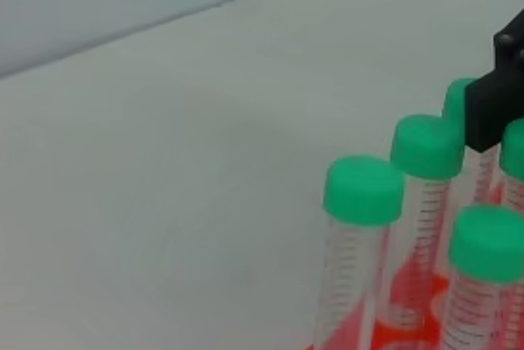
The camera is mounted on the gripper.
Measure the width of the green cap located at [364, 196] from the image.
2.0 centimeters.

How far off is the green cap located at [364, 196] from whoever took this picture?
30.3 centimeters.

